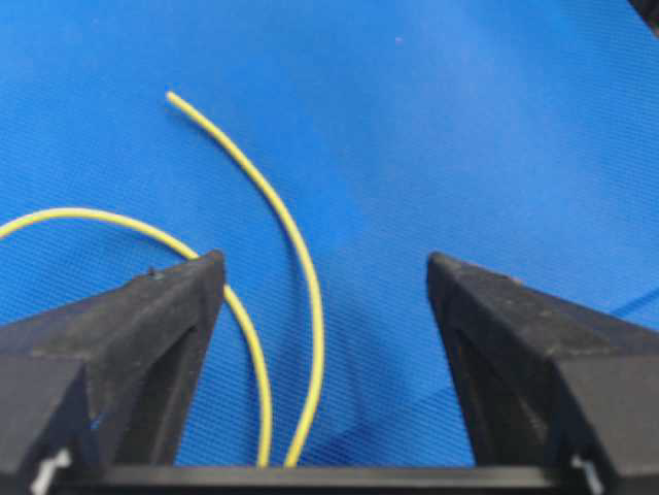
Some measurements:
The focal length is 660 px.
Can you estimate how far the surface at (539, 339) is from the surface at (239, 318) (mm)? Approximately 103 millimetres
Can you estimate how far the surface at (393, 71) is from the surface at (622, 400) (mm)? Approximately 165 millimetres
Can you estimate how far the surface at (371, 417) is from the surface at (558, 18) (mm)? Approximately 157 millimetres
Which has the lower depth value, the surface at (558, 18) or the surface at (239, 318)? The surface at (239, 318)
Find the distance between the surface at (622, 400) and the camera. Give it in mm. Approximately 74 millimetres
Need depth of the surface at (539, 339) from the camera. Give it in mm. Approximately 91 millimetres
